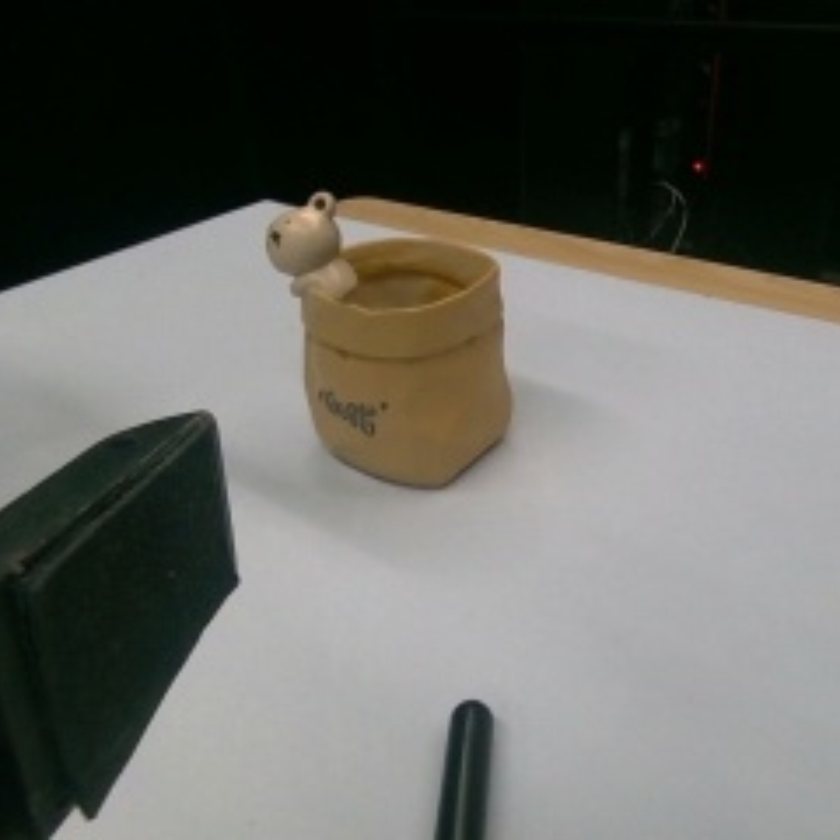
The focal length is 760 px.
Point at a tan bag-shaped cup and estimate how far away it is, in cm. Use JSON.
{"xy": [400, 376], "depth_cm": 27.0}
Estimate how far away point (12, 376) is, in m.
0.391
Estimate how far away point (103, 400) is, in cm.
36.8
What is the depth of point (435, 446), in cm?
28.5
